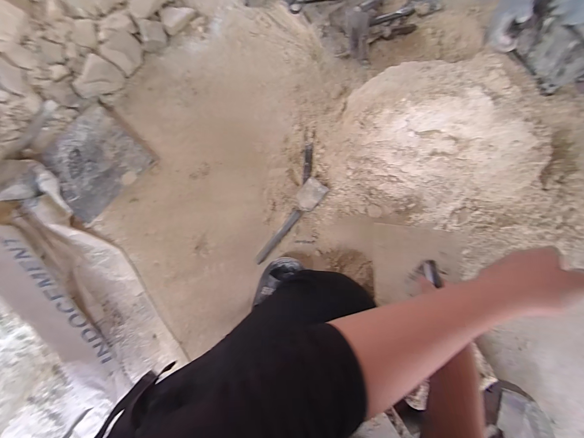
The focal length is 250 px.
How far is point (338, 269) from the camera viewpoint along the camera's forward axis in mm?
657

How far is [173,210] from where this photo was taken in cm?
67.1

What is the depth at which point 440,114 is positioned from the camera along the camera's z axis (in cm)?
53.4

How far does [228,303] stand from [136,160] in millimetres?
461

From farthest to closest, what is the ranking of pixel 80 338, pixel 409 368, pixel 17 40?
pixel 17 40 → pixel 80 338 → pixel 409 368

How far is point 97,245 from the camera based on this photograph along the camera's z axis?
65.1cm

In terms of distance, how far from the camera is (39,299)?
0.545 metres

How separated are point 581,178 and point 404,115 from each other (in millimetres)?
522

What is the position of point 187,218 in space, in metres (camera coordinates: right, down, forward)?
(-0.285, -0.001, 0.669)

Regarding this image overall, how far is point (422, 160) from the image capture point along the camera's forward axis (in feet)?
2.032

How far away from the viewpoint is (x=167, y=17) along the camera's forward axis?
0.700 metres

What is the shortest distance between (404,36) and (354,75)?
19.9cm

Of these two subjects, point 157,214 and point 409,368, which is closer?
point 409,368

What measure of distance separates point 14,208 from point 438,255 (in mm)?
1047

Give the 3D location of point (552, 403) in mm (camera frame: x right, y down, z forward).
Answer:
(692, 489, 654)

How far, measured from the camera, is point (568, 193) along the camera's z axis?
0.675m

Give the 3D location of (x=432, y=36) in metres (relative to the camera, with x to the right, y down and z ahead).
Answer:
(0.415, -0.537, 0.727)

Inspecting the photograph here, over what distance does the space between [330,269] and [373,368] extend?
0.463 m

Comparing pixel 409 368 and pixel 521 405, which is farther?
pixel 521 405

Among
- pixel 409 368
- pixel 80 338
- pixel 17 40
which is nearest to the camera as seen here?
pixel 409 368

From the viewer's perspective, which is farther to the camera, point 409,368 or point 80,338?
point 80,338

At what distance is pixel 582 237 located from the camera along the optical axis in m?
0.676

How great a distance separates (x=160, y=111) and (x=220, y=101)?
17.3 cm
